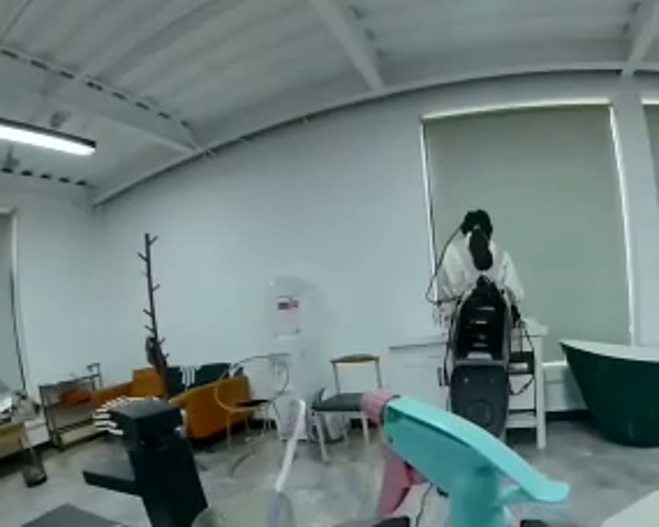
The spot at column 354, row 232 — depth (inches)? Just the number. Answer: 115.5
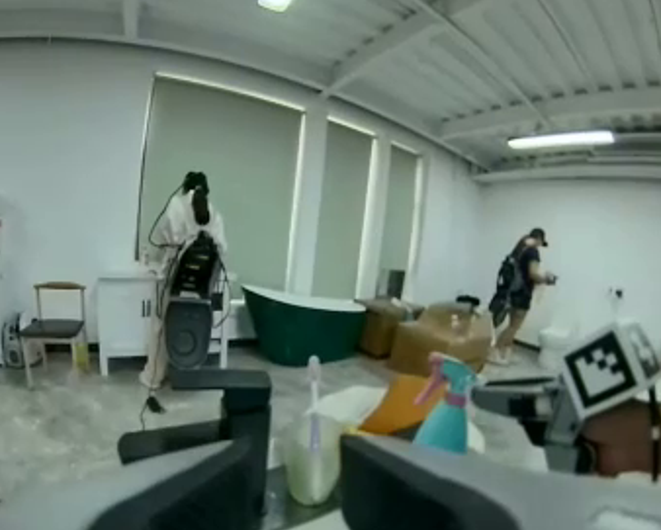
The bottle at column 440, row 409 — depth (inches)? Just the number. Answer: 15.0
